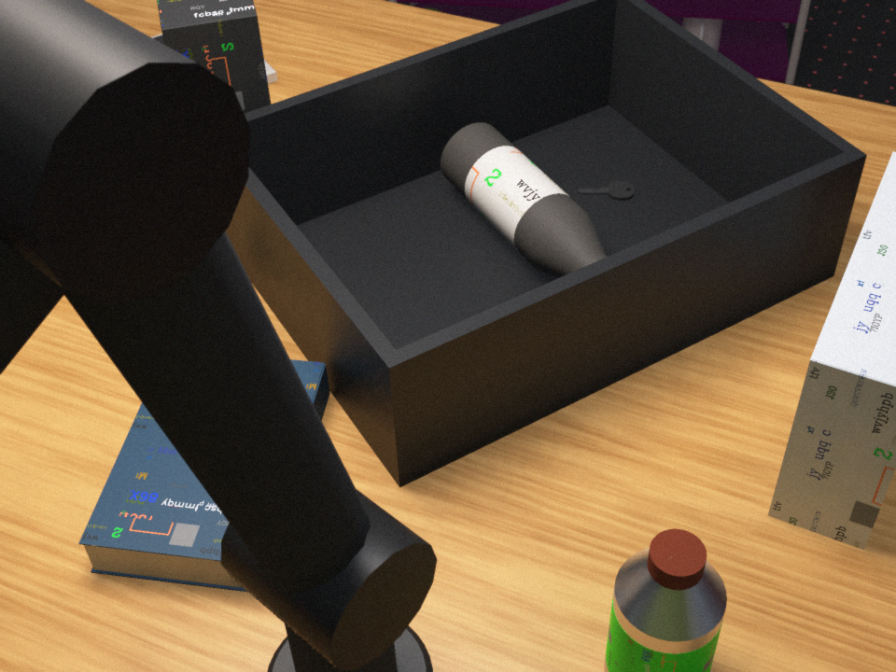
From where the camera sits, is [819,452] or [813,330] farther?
[813,330]

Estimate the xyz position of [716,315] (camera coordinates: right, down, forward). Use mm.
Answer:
(202, -16, 900)

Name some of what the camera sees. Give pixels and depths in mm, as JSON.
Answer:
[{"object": "bottle", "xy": [665, 609], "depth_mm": 632}]

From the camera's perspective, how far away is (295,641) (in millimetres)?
618

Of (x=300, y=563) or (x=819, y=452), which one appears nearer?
(x=300, y=563)

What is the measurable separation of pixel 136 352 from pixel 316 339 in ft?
1.513

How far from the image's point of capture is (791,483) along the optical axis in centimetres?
76.4

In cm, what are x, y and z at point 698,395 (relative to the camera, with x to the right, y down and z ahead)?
(18.3, 4.3, 87.3)

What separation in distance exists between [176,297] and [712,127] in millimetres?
711

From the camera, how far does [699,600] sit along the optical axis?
2.080ft

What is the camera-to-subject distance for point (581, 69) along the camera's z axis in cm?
108.3

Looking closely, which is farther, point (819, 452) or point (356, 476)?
point (356, 476)

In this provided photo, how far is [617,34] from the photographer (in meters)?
1.072

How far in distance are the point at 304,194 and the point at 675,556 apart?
19.75 inches

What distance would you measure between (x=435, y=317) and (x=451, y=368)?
0.554ft

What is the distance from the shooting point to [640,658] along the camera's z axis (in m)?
0.657

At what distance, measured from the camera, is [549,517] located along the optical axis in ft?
2.624

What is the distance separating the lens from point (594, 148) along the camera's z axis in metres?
1.083
